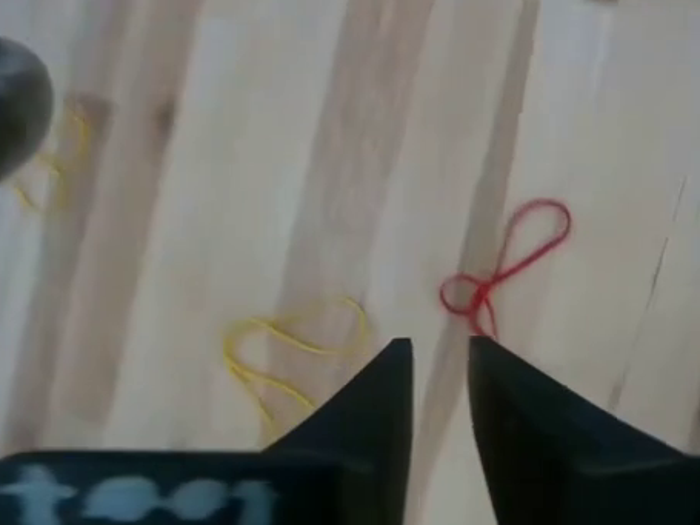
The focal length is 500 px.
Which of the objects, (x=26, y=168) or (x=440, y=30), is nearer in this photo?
(x=440, y=30)

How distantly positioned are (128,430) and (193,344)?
69mm

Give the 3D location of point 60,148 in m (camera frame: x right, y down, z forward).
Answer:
(-0.178, -0.071, 0.328)

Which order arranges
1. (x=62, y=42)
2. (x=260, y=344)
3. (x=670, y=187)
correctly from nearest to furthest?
1. (x=670, y=187)
2. (x=260, y=344)
3. (x=62, y=42)

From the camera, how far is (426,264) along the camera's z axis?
249 mm

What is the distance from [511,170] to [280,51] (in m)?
0.142

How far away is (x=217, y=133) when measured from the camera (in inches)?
11.46

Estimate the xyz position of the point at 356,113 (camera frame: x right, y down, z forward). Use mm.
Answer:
(4, -78, 264)

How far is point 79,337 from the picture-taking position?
0.319 metres

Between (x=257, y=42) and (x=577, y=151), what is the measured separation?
0.597ft

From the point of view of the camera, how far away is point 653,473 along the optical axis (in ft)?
0.133

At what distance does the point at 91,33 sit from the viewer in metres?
0.322

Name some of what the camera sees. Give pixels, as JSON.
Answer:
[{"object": "yellow band", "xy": [288, 345]}, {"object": "small red band", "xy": [510, 268]}]

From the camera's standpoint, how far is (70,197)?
1.064ft

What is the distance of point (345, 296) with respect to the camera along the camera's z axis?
0.862ft

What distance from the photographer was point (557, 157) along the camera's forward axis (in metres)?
0.229

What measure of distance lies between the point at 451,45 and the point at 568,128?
7.2 cm

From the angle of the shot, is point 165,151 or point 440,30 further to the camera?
point 165,151
